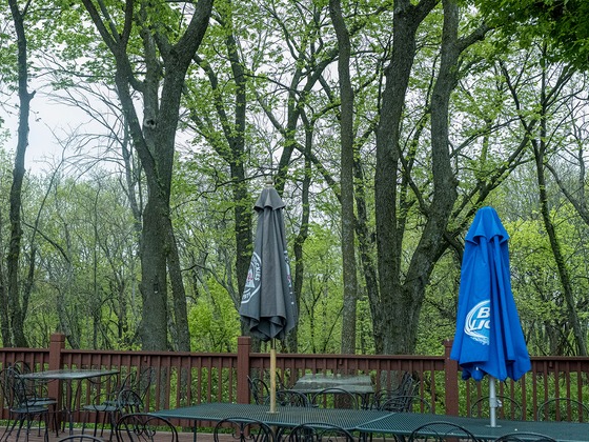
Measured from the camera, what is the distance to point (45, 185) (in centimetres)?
2954

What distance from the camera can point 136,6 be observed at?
11990 mm

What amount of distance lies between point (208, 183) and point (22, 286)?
41.5ft

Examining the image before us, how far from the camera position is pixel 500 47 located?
8.00 meters

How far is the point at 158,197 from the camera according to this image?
35.9 ft

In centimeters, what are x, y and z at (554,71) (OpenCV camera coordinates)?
(625, -360, 1655)

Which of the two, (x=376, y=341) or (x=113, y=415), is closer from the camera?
(x=113, y=415)

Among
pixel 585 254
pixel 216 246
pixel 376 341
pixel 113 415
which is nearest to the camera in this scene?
pixel 113 415

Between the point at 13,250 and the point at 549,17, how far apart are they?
1244 centimetres

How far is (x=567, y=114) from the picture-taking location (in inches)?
664

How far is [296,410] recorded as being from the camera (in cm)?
577

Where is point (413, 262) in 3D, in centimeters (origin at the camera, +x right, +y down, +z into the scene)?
(187, 65, 1076)

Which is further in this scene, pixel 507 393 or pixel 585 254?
pixel 585 254

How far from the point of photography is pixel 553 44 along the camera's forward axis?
7.18m

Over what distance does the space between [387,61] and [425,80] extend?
1.07 meters

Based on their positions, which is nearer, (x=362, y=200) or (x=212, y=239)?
(x=362, y=200)

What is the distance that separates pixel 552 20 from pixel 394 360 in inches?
161

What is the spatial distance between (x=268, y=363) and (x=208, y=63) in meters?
10.5

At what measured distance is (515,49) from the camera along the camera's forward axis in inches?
577

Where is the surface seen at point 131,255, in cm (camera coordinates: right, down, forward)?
(-659, 139, 2765)

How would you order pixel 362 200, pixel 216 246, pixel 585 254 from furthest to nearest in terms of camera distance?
pixel 216 246
pixel 585 254
pixel 362 200

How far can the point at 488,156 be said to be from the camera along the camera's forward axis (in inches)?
684

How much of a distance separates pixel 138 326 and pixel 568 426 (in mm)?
19908
